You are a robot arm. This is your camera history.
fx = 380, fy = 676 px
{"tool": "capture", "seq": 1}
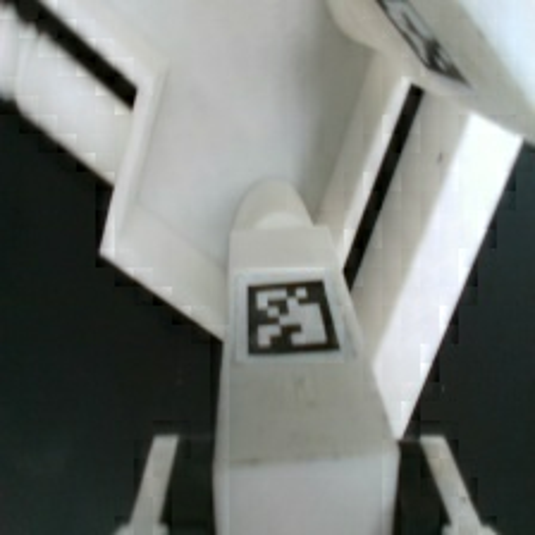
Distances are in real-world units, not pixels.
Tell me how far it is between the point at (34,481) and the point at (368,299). ~0.147 metres
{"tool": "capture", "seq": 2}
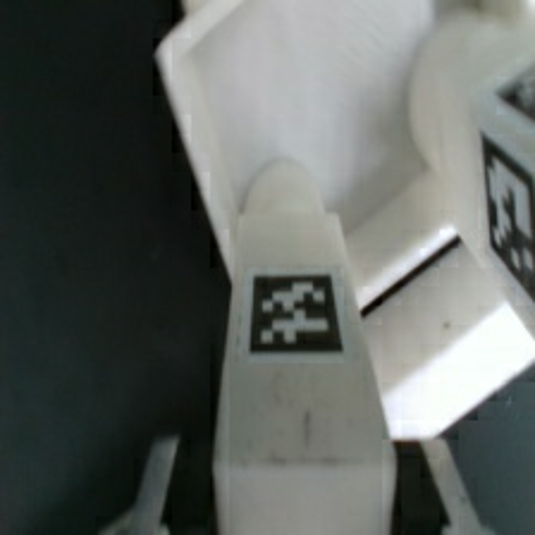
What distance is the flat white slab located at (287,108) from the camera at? ~0.140 metres
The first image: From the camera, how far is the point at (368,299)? ~0.145 metres
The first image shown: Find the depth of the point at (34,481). ~0.162 metres
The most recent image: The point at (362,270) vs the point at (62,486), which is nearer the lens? the point at (362,270)
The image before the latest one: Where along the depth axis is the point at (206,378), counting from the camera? ~0.162 metres
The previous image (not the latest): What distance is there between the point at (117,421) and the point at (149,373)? ~0.019 metres
